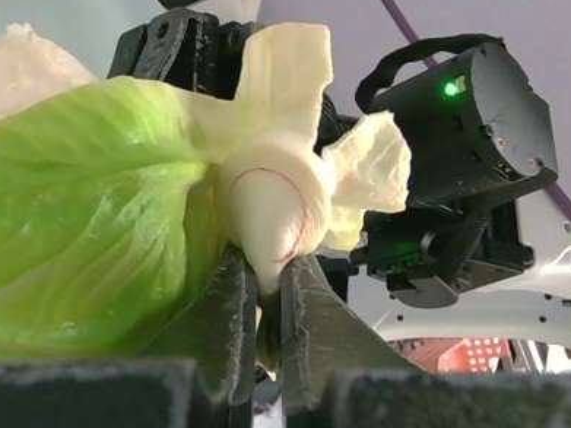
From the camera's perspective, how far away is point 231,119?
134mm

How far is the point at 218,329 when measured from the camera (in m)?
0.089

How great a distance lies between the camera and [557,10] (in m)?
0.660

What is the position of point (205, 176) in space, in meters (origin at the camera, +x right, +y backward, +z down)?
(-0.017, -0.129, -0.008)

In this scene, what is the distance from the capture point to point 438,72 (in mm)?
243

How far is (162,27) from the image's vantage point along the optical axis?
9.21 inches

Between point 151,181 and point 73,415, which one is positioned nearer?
point 73,415

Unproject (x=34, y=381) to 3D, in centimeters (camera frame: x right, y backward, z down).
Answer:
(-1.3, -3.4, 0.9)

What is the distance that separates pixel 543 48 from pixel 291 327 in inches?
27.37

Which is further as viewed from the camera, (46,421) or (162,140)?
(162,140)

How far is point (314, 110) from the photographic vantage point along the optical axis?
13.3cm

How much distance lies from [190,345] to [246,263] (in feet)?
0.126

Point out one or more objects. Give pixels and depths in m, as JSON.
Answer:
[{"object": "bok choy", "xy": [95, 202], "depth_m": 0.117}]

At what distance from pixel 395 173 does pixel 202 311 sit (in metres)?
0.065

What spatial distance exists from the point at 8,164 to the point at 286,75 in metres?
0.059

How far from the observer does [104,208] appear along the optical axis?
117 millimetres

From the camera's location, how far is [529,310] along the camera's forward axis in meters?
0.479
